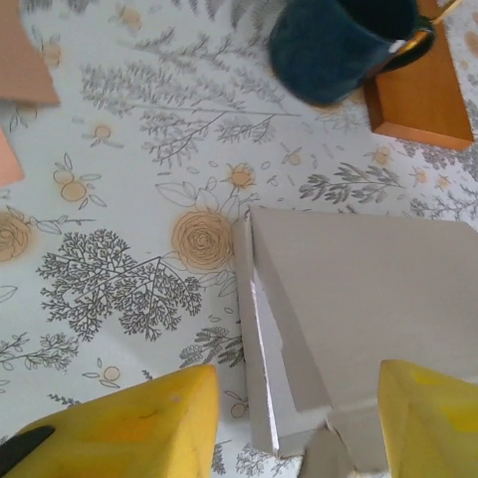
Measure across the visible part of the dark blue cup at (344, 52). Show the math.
True size ≈ 12.8 cm
Opposite edges: (270, 52), (426, 52)
Size in pixels = 426 - 270 = 156 px
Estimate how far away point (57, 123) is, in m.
0.223
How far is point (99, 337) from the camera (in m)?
0.203
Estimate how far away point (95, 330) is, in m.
0.203
